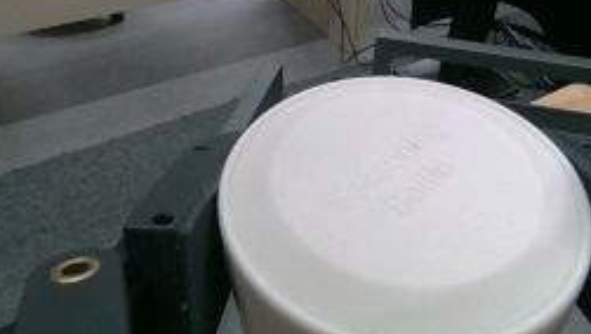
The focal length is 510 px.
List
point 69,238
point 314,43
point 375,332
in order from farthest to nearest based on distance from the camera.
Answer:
point 314,43, point 69,238, point 375,332

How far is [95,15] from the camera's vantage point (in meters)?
1.562

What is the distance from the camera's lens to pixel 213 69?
198.3 cm

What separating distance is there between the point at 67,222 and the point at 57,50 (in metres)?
0.960

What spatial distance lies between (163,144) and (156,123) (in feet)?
0.361

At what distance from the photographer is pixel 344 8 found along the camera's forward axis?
184.0 centimetres

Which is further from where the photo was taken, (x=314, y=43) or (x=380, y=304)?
(x=314, y=43)

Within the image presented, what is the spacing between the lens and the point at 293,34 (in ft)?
7.174

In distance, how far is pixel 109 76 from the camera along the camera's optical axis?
196.6 centimetres

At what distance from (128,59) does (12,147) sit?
0.566 meters

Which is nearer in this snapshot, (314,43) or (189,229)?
(189,229)

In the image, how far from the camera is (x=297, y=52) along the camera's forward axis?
207.5 centimetres

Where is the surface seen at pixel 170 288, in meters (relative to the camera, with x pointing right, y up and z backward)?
(-0.016, -0.016, -0.071)

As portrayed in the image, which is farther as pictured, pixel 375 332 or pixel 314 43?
pixel 314 43

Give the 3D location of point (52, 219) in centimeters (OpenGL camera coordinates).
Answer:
(-65.6, -14.2, -145.7)

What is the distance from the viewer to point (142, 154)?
164.6 cm

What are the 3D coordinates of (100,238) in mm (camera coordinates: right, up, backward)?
(-510, -187, -1404)

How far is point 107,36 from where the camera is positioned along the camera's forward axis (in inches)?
86.13

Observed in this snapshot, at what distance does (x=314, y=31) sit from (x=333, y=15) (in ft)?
0.707

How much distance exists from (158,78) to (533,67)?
1.789 meters

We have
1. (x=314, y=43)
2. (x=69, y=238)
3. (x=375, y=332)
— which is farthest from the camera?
(x=314, y=43)

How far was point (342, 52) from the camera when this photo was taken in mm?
2013

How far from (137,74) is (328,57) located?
0.736 m
